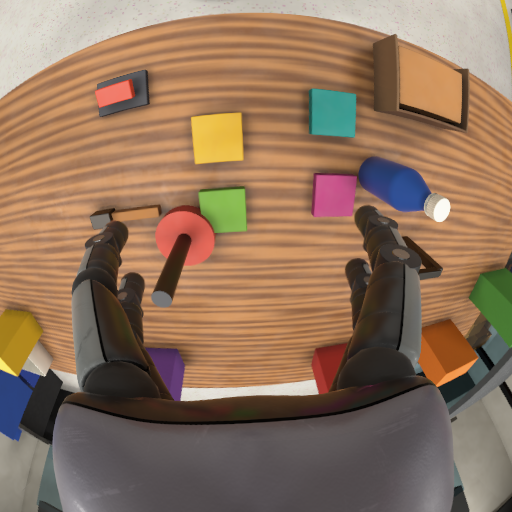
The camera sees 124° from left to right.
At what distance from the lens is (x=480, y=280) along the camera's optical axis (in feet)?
1.79

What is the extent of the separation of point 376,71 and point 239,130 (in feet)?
0.84

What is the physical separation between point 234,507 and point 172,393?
23.25 inches

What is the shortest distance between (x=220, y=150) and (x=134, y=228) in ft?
0.71

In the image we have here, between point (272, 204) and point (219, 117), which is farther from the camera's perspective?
point (272, 204)

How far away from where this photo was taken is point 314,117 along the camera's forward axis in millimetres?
306

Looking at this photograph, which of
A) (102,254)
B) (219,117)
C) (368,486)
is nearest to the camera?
(368,486)

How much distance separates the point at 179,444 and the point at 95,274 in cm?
7.0

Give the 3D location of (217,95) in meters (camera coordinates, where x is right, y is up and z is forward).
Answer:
(-0.058, 0.242, 0.295)

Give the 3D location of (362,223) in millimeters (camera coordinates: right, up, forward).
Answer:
(56, 17, 116)

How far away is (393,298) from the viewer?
5.6 centimetres

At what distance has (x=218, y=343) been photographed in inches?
22.70

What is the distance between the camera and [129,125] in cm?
30.2

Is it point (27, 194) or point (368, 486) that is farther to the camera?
point (27, 194)

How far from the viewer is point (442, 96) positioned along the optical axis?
240mm

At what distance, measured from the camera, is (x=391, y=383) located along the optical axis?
34 millimetres

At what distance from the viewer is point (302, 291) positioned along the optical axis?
50.2 cm

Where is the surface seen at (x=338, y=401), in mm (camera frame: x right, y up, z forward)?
(14, -25, 33)

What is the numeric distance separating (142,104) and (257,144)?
0.19 meters

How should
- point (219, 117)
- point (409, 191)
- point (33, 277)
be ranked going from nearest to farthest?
point (409, 191)
point (219, 117)
point (33, 277)

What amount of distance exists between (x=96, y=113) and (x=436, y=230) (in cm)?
73.8

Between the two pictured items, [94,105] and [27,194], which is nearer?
[94,105]

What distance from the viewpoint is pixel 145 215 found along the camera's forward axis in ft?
1.21
